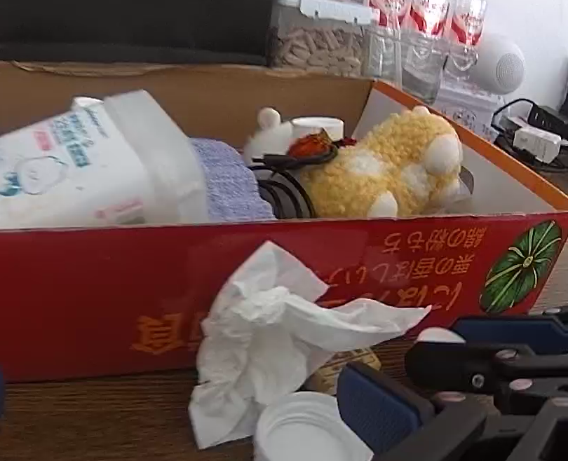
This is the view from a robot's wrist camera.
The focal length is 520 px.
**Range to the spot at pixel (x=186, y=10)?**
44.1 centimeters

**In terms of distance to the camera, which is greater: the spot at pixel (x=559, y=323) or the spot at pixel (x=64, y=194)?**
the spot at pixel (x=559, y=323)

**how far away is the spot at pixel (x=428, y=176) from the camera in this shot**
27.4 centimeters

